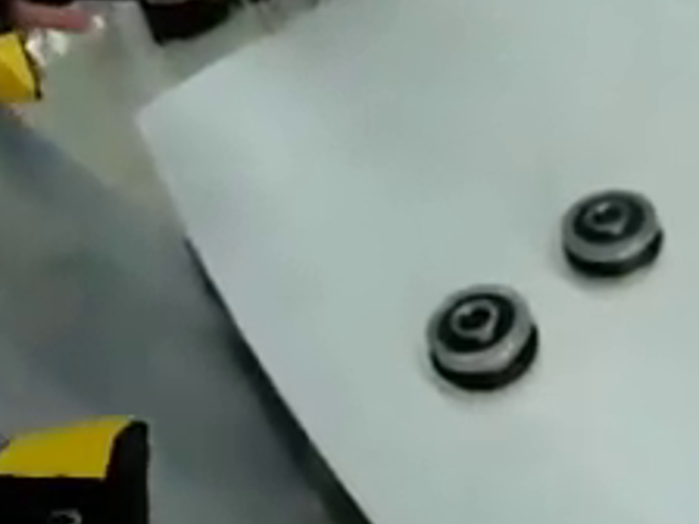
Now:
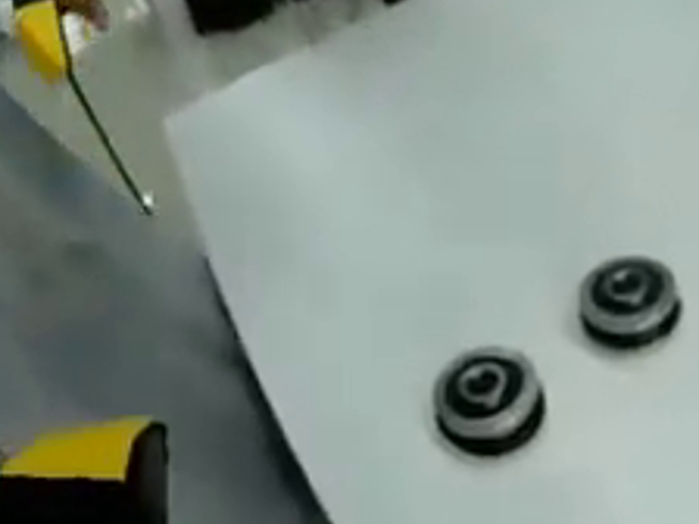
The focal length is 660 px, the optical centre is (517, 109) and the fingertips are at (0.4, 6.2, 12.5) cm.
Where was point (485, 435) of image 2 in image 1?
[479, 369]
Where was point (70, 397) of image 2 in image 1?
[56, 380]
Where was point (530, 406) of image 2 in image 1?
[523, 339]
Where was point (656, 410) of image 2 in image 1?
[645, 339]
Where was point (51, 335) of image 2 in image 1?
[37, 325]
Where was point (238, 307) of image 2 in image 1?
[225, 283]
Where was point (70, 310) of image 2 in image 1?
[54, 303]
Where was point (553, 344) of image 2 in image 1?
[539, 277]
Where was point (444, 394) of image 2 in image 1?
[437, 332]
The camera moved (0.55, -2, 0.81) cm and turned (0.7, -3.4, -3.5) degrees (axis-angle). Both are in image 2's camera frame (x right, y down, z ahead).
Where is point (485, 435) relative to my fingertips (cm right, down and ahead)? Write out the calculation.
Match in image 1: (479, 369)
Lens distortion: too large to triangulate
Estimated depth ~ 22.0 cm
Right of the camera ~ -1.2 cm
Down from the camera ~ 11.9 cm
Offset = (right, down, depth) - fingertips = (-1.2, 11.9, 22.0) - (0.4, 6.2, 12.5) = (-1.6, 5.7, 9.5) cm
Between the fingers? no
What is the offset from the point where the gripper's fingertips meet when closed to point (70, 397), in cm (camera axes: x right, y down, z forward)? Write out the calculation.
Match in image 1: (56, 380)
Lens distortion: too large to triangulate
Estimated depth ~ 22.3 cm
Right of the camera ~ -19.8 cm
Down from the camera ~ 12.8 cm
Offset = (right, down, depth) - fingertips = (-19.8, 12.8, 22.3) - (0.4, 6.2, 12.5) = (-20.2, 6.6, 9.8) cm
Between the fingers? no
